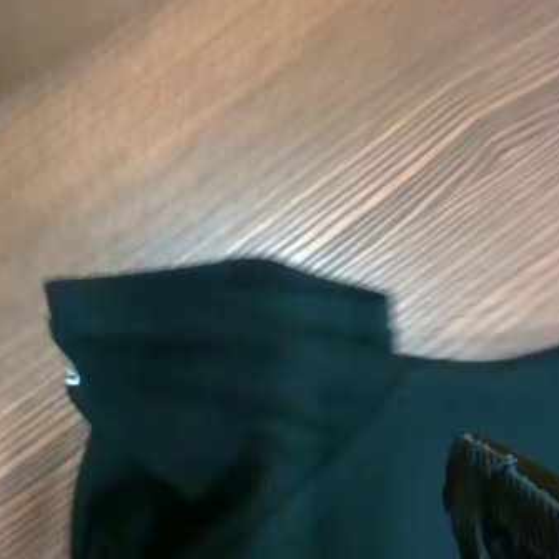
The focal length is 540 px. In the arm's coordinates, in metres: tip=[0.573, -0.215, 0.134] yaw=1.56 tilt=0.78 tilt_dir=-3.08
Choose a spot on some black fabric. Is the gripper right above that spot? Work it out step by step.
Black fabric: pixel (273, 428)
Going straight down, the gripper lands at: (217, 445)
Offset right in the picture ≈ 0.023 m
Offset up in the picture ≈ 0.006 m
Picture right, in the arm's axes = (cos(yaw), sin(yaw)) = (cos(1.56), sin(1.56)) = (0.011, 1.000)
Picture up, in the arm's axes = (-sin(yaw), cos(yaw)) = (-1.000, 0.011)
Move = offset right × picture right + offset up × picture up = 0.023 × (0.011, 1.000) + 0.006 × (-1.000, 0.011) = (-0.006, 0.023) m
Goal = tip + move = (0.573, -0.215) + (-0.006, 0.023) = (0.567, -0.192) m
Length of the move = √((-0.006)² + 0.023²) = 0.024 m
Lined up (within 0.02 m)? 0.024 ≥ 0.02, so no
